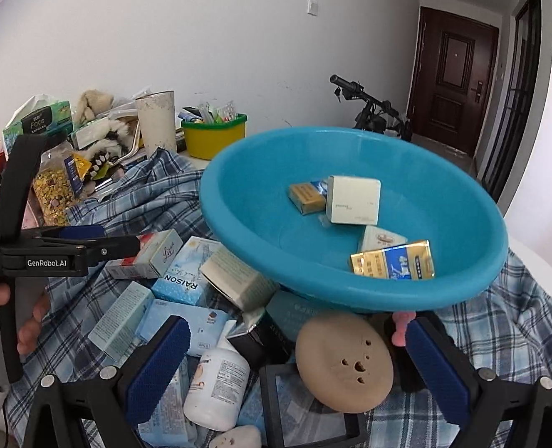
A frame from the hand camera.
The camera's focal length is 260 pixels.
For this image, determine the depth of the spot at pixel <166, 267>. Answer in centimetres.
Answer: 25.6 centimetres
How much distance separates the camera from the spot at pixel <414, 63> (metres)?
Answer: 2.875 metres
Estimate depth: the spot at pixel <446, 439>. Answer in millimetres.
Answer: 112 millimetres
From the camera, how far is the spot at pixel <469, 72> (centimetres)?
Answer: 239.2 centimetres
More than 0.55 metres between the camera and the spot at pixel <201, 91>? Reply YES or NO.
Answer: YES
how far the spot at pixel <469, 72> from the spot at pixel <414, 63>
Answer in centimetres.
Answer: 86.3 centimetres
